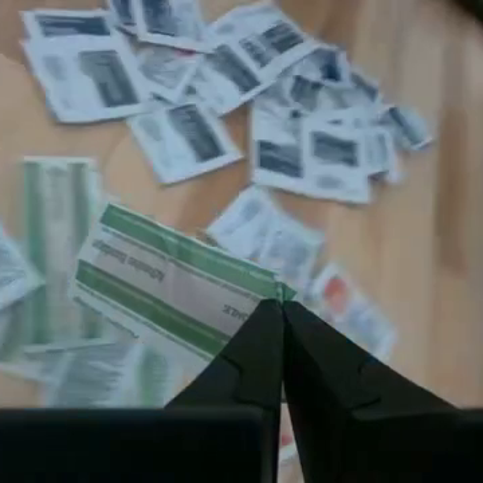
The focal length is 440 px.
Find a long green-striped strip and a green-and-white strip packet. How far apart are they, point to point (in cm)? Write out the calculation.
Long green-striped strip: at (114, 222), depth ≈ 20.9 cm
Green-and-white strip packet: at (46, 321), depth ≈ 17.9 cm
Offset across the image ≈ 4.7 cm
Depth offset = 20.9 - 17.9 = 3.0 cm
Straight-line distance = sqrt(offset across the image^2 + depth offset^2) = sqrt(4.7^2 + 3.0^2) = 5.6 cm
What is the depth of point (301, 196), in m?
0.273
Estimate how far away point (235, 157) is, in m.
0.261
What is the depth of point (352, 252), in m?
0.274
